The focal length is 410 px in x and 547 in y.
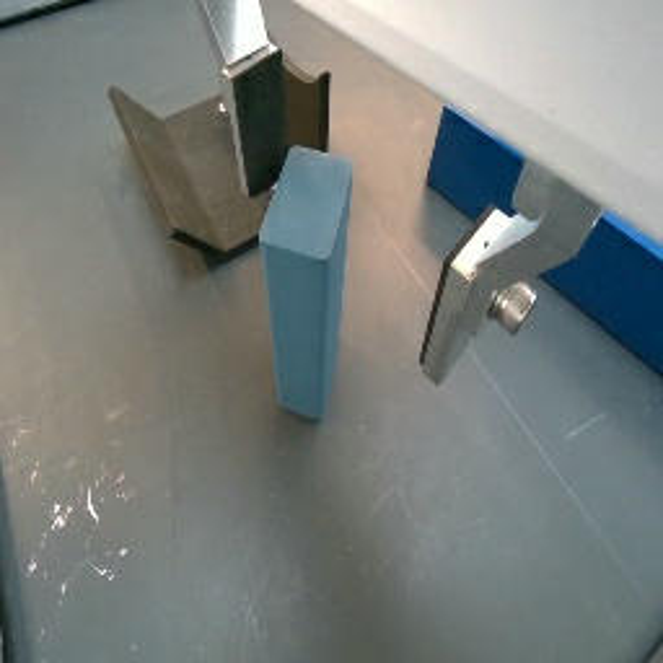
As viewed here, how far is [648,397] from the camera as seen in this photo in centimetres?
23.0

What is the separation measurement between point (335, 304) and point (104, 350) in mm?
145

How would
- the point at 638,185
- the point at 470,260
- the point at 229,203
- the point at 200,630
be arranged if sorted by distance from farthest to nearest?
1. the point at 229,203
2. the point at 200,630
3. the point at 470,260
4. the point at 638,185

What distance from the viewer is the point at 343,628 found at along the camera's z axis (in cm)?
17.9

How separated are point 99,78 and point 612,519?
43.5cm

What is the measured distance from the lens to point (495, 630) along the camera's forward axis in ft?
0.590

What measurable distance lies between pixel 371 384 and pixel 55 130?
289 millimetres

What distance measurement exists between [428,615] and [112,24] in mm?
447

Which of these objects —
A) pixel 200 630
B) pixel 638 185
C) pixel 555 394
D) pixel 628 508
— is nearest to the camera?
pixel 638 185

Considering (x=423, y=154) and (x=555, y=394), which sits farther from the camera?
(x=423, y=154)

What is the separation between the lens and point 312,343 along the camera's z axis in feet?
0.556

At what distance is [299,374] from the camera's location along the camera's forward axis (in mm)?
191

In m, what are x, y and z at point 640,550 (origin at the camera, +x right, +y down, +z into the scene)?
(0.154, 0.080, 0.195)

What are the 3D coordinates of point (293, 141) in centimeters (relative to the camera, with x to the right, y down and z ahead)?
(-2.1, -9.7, 27.5)

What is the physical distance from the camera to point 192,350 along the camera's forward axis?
0.235m

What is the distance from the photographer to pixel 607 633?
0.592ft

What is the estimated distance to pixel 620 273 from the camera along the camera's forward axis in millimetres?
226

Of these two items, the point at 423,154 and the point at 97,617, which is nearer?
the point at 97,617

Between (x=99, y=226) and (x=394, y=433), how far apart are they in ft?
0.725

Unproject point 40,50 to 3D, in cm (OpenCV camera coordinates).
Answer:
(-25.4, -18.9, 35.9)

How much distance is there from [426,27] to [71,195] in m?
0.293

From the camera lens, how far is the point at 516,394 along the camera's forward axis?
22.9 cm

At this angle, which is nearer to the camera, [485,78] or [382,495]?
[485,78]
